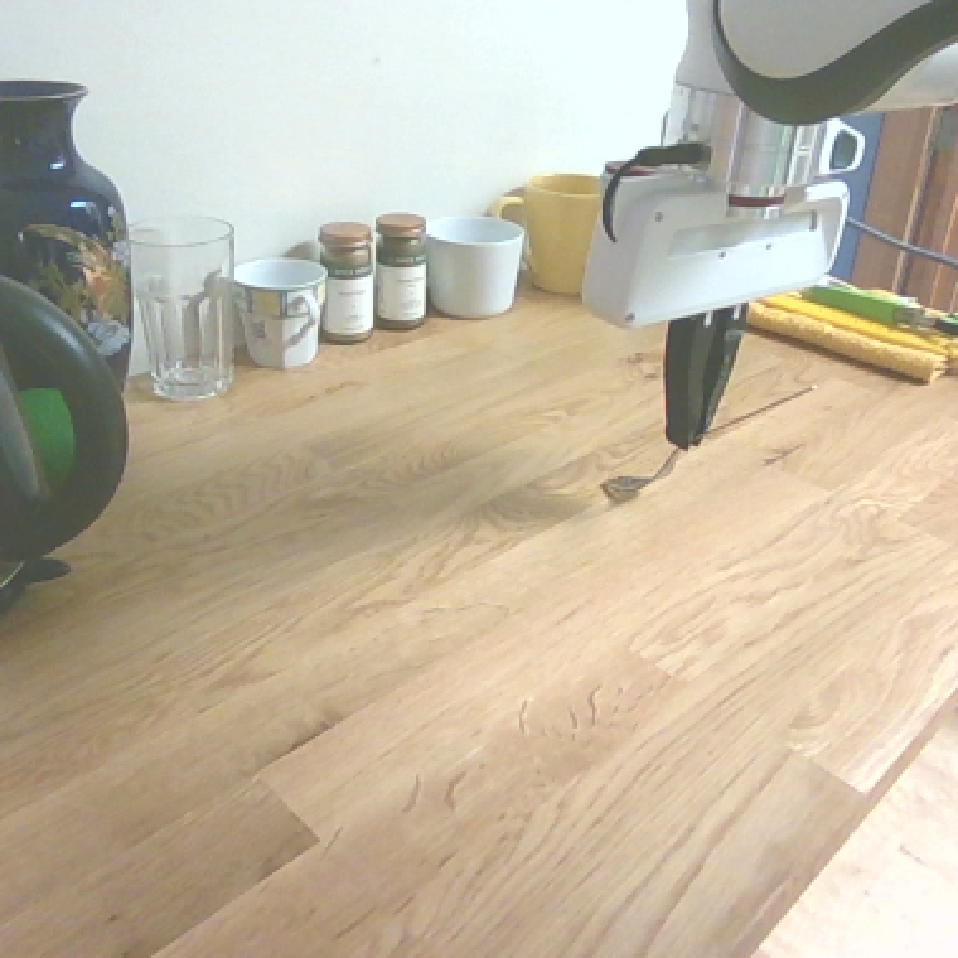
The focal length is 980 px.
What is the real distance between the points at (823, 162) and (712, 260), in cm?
8.3
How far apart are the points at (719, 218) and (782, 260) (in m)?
0.074
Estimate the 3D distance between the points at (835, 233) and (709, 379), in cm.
12.6
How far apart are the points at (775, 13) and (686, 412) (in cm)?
28.5
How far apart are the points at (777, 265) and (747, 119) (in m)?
0.116
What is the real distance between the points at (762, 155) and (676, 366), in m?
0.147
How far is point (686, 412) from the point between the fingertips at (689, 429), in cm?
2.3
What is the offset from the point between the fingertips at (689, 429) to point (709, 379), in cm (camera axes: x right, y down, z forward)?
0.7, -3.3, -2.6
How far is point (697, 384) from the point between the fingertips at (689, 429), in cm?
4.4
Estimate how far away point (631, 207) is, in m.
0.521
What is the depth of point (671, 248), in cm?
53.9
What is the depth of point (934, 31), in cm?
37.2
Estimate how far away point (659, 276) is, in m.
0.540
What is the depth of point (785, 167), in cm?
53.5
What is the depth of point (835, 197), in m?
0.614
